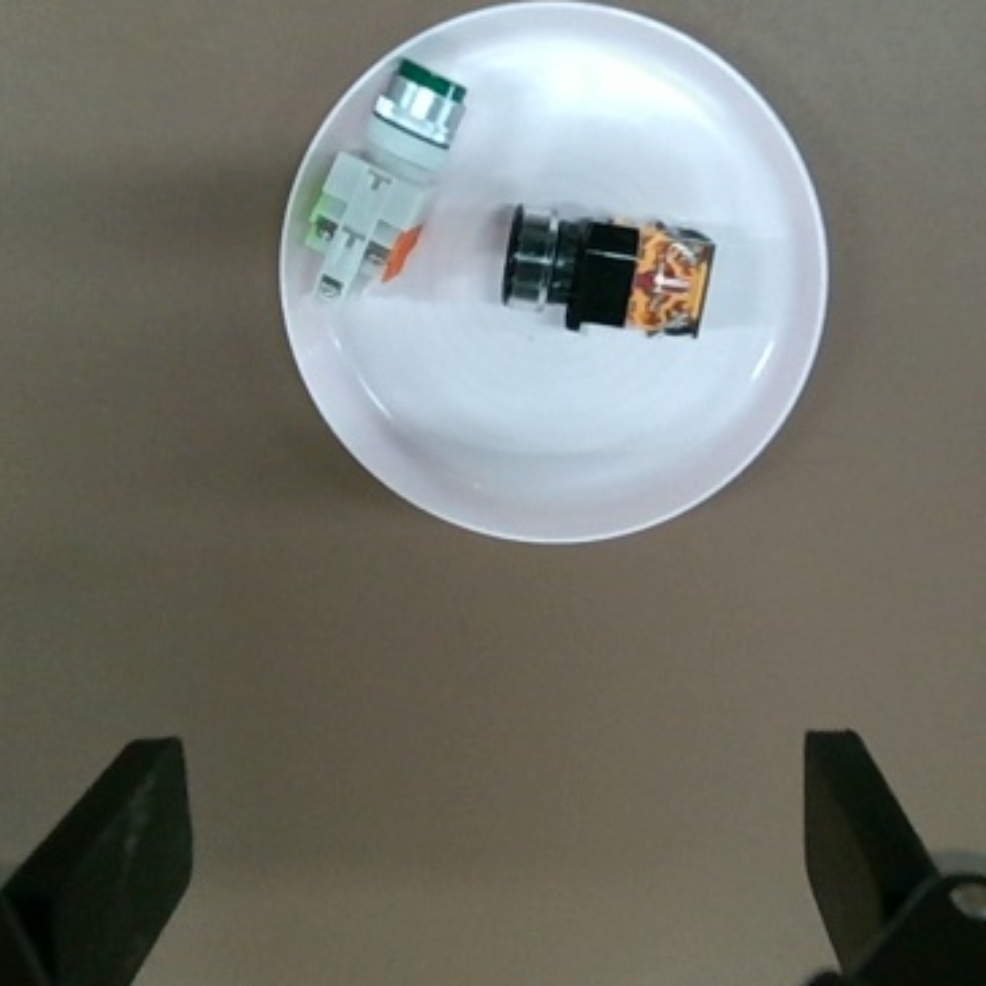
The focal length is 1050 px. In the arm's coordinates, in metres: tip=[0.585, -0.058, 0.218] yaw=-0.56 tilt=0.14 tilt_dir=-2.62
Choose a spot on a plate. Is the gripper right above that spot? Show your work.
Plate: pixel (559, 456)
Where the gripper would land: (566, 394)
Error right in the picture: about -0.003 m
Error up in the picture: about -0.023 m
Picture right, in the arm's axes = (cos(yaw), sin(yaw)) = (cos(-0.56), sin(-0.56)) = (0.847, -0.531)
Picture up, in the arm's axes = (-sin(yaw), cos(yaw)) = (0.531, 0.847)
Move = error right * picture right + error up * picture up = -0.003 * (0.847, -0.531) + (-0.023) * (0.531, 0.847) = (-0.015, -0.018) m
Target = tip + move = (0.585, -0.058) + (-0.015, -0.018) = (0.570, -0.076) m
Length of the move = sqrt((-0.015)^2 + (-0.018)^2) = 0.023 m
Lined up (within 0.02 m)? 0.023 >= 0.02, so no
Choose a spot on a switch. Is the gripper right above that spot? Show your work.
Switch: pixel (383, 185)
Where the gripper would land: (566, 394)
Error right in the picture: about -0.055 m
Error up in the picture: about 0.076 m
Picture right, in the arm's axes = (cos(yaw), sin(yaw)) = (cos(-0.56), sin(-0.56)) = (0.847, -0.531)
Picture up, in the arm's axes = (-sin(yaw), cos(yaw)) = (0.531, 0.847)
Move = error right * picture right + error up * picture up = -0.055 * (0.847, -0.531) + 0.076 * (0.531, 0.847) = (-0.006, 0.094) m
Target = tip + move = (0.585, -0.058) + (-0.006, 0.094) = (0.579, 0.036) m
Length of the move = sqrt((-0.006)^2 + 0.094^2) = 0.094 m
Lined up (within 0.02 m)? 0.094 >= 0.02, so no
